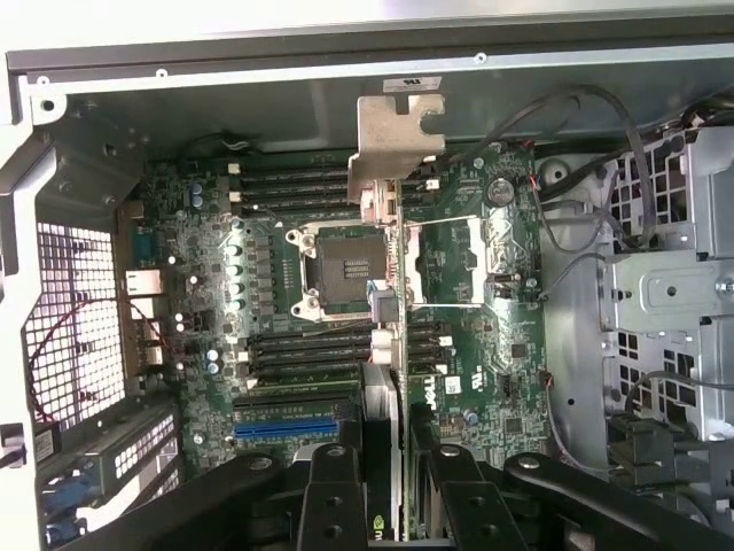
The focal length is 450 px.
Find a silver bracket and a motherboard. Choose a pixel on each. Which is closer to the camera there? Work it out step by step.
Silver bracket: at (658, 292), depth ~ 27.3 cm
Motherboard: at (273, 301), depth ~ 34.2 cm
Comparison: 27.3 < 34.2
Closer to the camera: silver bracket
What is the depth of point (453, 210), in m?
0.346
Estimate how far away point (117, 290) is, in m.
0.303
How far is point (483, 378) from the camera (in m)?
0.350
